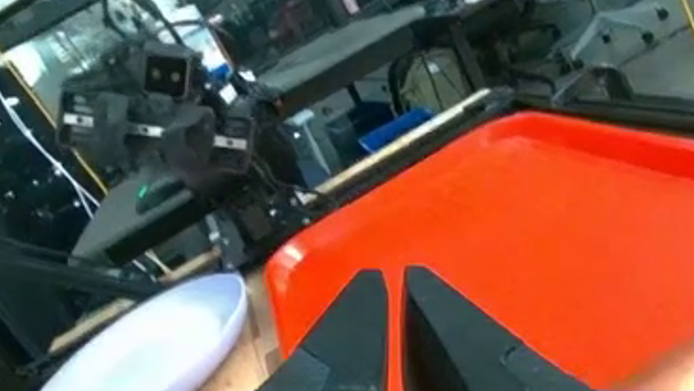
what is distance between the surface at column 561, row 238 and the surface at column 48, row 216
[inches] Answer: About 163.4 in, straight-line.
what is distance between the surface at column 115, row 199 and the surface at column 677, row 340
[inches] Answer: About 54.6 in, straight-line.
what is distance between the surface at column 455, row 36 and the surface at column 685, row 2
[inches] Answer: About 75.1 in, straight-line.
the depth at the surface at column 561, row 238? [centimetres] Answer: Depth: 48.8 cm.
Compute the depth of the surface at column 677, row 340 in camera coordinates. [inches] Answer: The camera is 12.4 in from the surface at column 677, row 340.
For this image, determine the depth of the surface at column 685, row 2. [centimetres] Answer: The depth is 390.1 cm.
